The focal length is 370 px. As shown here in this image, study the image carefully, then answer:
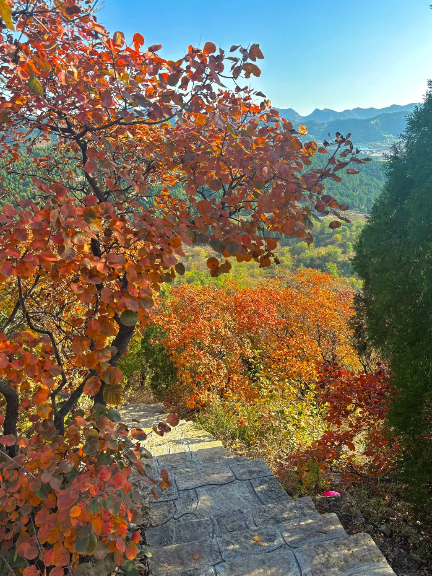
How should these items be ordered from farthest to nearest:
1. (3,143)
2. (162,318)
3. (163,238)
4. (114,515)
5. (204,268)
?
1. (204,268)
2. (162,318)
3. (3,143)
4. (163,238)
5. (114,515)

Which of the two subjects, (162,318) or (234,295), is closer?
(162,318)

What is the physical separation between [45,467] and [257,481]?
190 centimetres

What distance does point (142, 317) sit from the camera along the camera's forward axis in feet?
5.04

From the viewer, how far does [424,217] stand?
2.48m

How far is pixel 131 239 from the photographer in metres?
1.58

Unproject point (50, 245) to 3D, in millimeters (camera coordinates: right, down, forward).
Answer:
(-794, -207, 1791)

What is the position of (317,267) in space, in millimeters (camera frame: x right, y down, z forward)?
(10002, -2025, 36923)

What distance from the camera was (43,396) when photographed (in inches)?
53.3

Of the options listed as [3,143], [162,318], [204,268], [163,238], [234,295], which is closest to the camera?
[163,238]

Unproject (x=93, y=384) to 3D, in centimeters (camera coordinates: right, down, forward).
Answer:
(-46, 36, 142)

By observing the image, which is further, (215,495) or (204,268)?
(204,268)

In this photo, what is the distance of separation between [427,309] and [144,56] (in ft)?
7.43

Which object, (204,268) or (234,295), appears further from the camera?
(204,268)

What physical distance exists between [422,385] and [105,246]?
7.05 ft

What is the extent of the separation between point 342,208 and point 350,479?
2.43m

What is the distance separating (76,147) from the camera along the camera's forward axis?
246 centimetres

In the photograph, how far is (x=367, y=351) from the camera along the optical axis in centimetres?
459

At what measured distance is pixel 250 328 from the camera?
26.4 feet

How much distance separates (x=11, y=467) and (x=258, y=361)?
6474 millimetres

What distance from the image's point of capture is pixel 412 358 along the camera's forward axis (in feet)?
8.30

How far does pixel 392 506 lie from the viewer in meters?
2.63

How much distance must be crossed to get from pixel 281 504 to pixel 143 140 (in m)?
2.39
